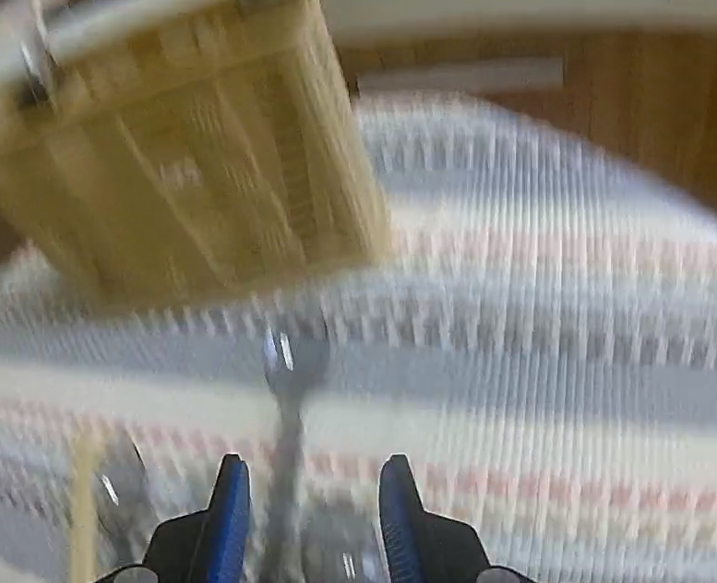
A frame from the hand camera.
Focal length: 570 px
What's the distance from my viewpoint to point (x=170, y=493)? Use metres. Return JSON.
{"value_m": 0.251}
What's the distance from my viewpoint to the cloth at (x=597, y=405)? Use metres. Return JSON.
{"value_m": 0.228}
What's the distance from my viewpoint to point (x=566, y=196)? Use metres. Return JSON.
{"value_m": 0.298}
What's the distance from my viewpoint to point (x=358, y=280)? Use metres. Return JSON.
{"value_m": 0.298}
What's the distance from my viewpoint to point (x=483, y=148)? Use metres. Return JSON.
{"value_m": 0.334}
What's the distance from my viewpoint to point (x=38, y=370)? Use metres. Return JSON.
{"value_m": 0.322}
